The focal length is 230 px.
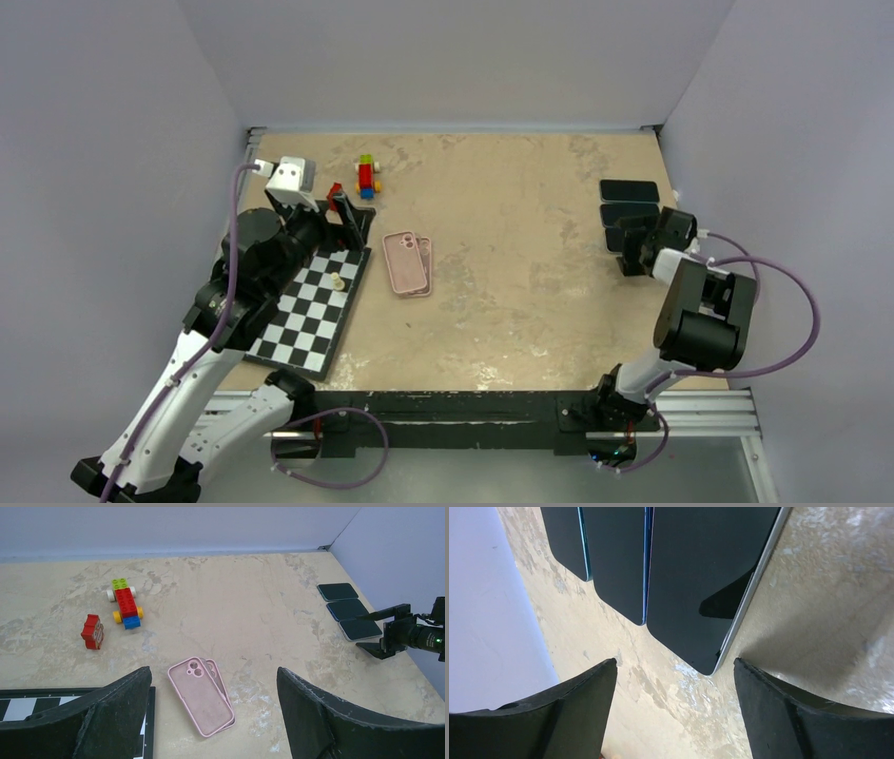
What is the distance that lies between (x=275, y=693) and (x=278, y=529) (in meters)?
0.542

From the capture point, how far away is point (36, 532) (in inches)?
20.14

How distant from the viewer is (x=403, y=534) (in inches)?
27.20

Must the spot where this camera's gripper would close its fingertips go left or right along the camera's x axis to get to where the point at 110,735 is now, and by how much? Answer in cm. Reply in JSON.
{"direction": "left", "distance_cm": 4.1}

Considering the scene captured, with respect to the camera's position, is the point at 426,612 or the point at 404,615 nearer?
the point at 404,615

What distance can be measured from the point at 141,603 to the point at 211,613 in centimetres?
17.4

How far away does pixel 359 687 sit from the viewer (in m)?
0.590

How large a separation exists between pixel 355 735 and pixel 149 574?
0.626 m

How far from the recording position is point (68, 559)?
0.572 meters

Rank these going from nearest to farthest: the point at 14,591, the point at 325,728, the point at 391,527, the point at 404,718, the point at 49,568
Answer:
the point at 325,728 → the point at 14,591 → the point at 49,568 → the point at 404,718 → the point at 391,527

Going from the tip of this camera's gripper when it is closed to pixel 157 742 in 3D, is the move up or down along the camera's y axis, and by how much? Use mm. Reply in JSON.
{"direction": "down", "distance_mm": 172}

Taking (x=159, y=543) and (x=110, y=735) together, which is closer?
(x=110, y=735)

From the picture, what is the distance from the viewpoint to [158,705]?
0.441 metres

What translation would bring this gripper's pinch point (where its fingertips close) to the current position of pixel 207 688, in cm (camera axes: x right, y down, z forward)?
(-3.0, 8.5, 31.0)

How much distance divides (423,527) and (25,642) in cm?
103.7

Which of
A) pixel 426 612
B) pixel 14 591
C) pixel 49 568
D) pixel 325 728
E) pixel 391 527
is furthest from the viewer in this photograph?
pixel 391 527

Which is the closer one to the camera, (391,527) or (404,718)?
(404,718)

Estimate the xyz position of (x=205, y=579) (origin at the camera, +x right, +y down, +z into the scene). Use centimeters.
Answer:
(-5.8, -15.8, 64.8)

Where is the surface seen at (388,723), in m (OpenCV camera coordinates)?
(0.045, 0.024, 0.061)

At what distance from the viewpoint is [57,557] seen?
22.26 inches

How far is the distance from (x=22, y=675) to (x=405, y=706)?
882 millimetres

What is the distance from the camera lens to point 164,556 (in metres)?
0.655

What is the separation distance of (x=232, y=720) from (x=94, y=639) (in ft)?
1.030

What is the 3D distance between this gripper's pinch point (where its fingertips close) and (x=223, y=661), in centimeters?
38.2

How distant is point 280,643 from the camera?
597mm

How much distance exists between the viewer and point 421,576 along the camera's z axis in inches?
26.15

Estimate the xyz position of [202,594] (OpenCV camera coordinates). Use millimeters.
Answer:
(-66, -112, 617)
